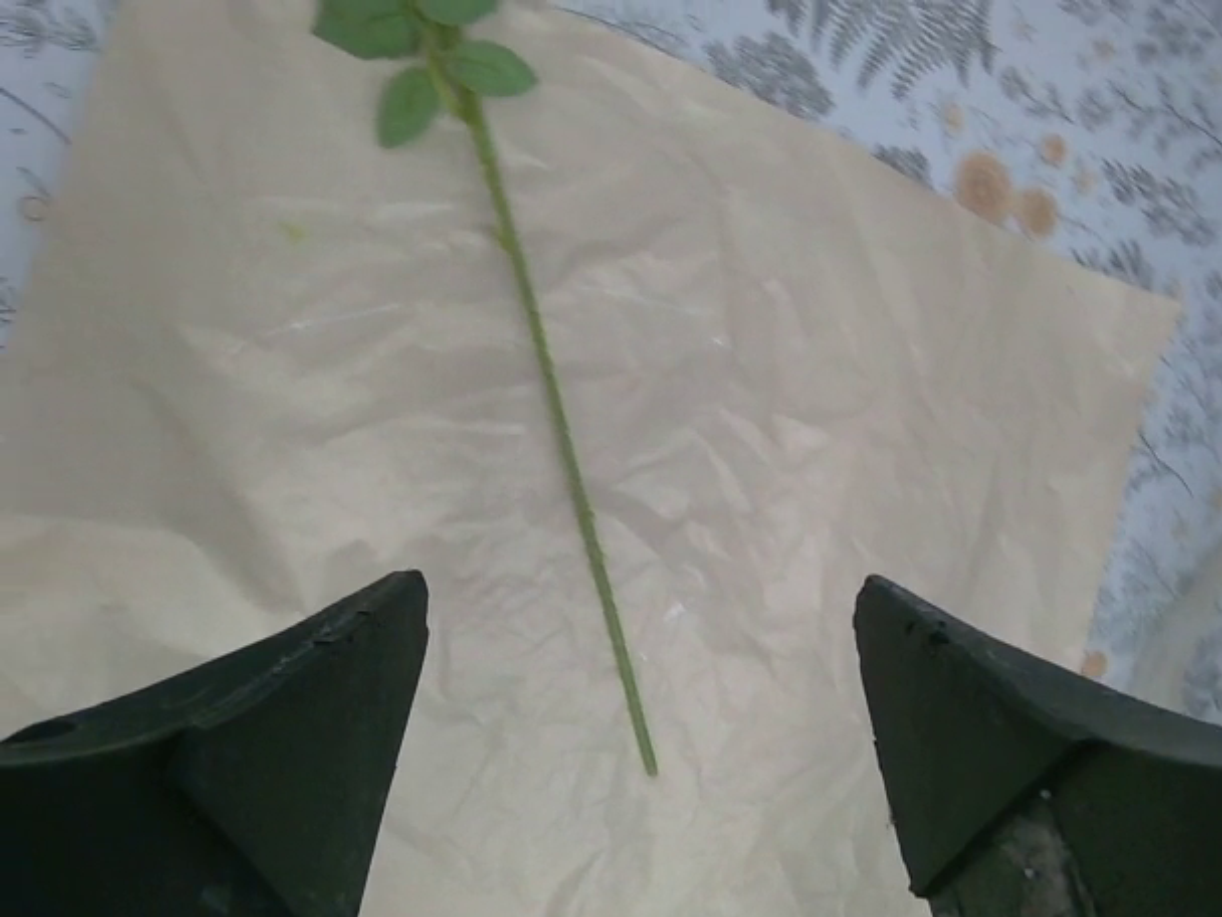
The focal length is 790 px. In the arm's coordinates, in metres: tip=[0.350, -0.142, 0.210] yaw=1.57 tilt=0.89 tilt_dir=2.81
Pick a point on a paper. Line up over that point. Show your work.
Paper: at (270, 391)
Going straight down, the gripper lands at: (465, 515)
Offset right in the picture ≈ -0.074 m
Offset up in the picture ≈ 0.048 m
Picture right, in the arm's axes = (cos(yaw), sin(yaw)) = (cos(1.57), sin(1.57)) = (0.001, 1.000)
Picture up, in the arm's axes = (-sin(yaw), cos(yaw)) = (-1.000, 0.001)
Move = offset right * picture right + offset up * picture up = -0.074 * (0.001, 1.000) + 0.048 * (-1.000, 0.001) = (-0.048, -0.074) m
Target = tip + move = (0.350, -0.142) + (-0.048, -0.074) = (0.302, -0.216) m
Length of the move = sqrt((-0.048)^2 + (-0.074)^2) = 0.088 m
Already lined up (within 0.02 m)? 0.088 >= 0.02, so no
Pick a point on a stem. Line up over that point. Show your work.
Stem: at (471, 109)
Going straight down, the gripper lands at: (465, 515)
Offset right in the picture ≈ -0.001 m
Offset up in the picture ≈ 0.163 m
Picture right, in the arm's axes = (cos(yaw), sin(yaw)) = (cos(1.57), sin(1.57)) = (0.001, 1.000)
Picture up, in the arm's axes = (-sin(yaw), cos(yaw)) = (-1.000, 0.001)
Move = offset right * picture right + offset up * picture up = -0.001 * (0.001, 1.000) + 0.163 * (-1.000, 0.001) = (-0.163, -0.001) m
Target = tip + move = (0.350, -0.142) + (-0.163, -0.001) = (0.187, -0.143) m
Length of the move = sqrt((-0.163)^2 + (-0.001)^2) = 0.163 m
Already lined up (within 0.02 m)? 0.163 >= 0.02, so no
